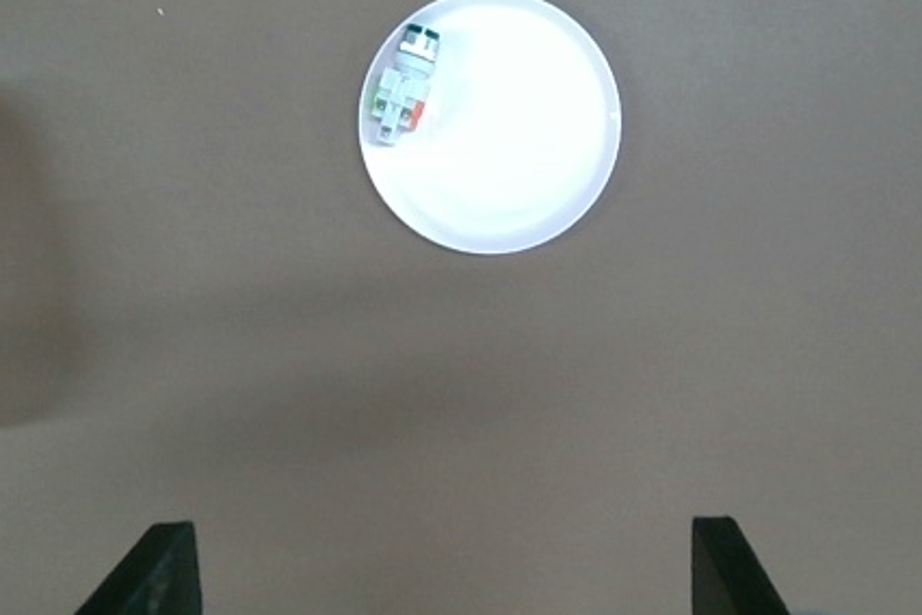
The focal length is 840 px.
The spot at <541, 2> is 0.016 m above the table.
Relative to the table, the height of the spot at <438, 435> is 0.000 m.
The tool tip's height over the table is 0.454 m.
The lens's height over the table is 0.610 m.
